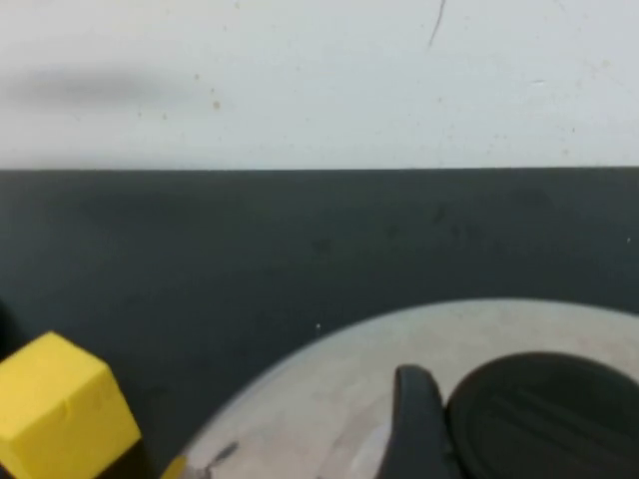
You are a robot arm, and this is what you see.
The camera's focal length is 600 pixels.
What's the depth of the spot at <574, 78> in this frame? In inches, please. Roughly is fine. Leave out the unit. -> 12
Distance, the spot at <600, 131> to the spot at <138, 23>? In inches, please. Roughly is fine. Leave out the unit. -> 10
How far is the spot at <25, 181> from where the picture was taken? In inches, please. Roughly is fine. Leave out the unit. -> 14
